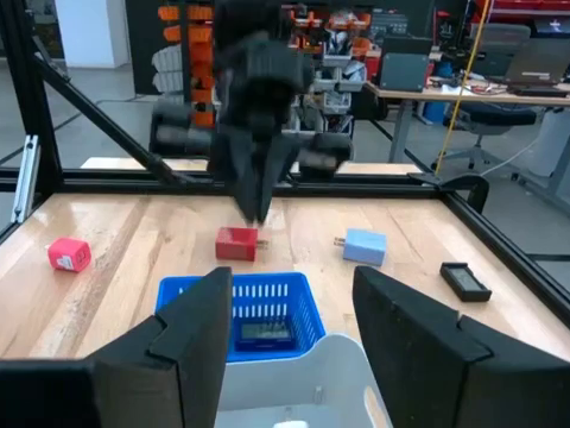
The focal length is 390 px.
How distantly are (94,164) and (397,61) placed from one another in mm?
1814

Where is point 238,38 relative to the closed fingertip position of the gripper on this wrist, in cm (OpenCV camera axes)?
(-4.5, -17.9, 23.7)

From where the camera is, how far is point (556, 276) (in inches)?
78.58

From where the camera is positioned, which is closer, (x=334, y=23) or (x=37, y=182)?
(x=37, y=182)

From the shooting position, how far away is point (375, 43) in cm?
215.1

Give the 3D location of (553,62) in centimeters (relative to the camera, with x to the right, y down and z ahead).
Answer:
(163.1, -92.3, 245.6)

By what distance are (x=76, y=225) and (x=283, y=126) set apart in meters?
0.380

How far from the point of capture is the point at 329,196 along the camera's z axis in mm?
705

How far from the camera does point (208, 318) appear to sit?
7.4cm

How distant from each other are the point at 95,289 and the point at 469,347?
18.11 inches

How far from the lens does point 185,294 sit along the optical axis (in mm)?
83

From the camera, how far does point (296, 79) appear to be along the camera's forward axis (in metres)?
0.311

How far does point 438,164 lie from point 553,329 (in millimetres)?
2458

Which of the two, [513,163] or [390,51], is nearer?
[390,51]

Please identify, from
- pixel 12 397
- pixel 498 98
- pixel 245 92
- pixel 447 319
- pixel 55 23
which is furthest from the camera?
pixel 55 23

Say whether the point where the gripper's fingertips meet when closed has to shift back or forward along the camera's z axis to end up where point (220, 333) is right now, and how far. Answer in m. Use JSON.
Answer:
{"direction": "back", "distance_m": 0.026}

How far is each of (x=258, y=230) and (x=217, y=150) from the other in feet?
0.879

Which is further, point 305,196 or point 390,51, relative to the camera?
point 390,51

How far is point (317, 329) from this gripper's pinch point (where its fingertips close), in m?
0.248

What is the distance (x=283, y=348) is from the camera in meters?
0.379

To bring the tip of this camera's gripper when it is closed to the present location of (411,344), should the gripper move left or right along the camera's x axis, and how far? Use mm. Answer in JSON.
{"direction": "right", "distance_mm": 23}

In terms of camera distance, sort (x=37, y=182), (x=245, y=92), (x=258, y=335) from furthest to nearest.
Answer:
(x=37, y=182), (x=258, y=335), (x=245, y=92)

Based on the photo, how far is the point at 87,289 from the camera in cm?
43.7

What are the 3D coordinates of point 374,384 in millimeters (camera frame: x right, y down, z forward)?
(63, 121, 276)

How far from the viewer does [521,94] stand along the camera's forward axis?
2.270 meters

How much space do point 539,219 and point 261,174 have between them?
276.9 cm

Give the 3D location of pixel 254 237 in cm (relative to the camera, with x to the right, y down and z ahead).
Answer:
(-4.3, 3.2, 52.3)
